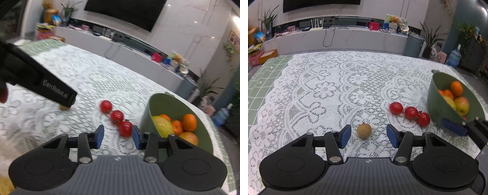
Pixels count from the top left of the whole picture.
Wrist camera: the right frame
A grasp on the small brown fruit at (364, 131) requires a jaw opening of about 27 mm.
From the bench at (308, 84) to the small brown fruit at (364, 131) it is 211 mm.
Between the bench at (308, 84) and the small brown fruit at (364, 131), the one that lies farther from the camera is the bench.
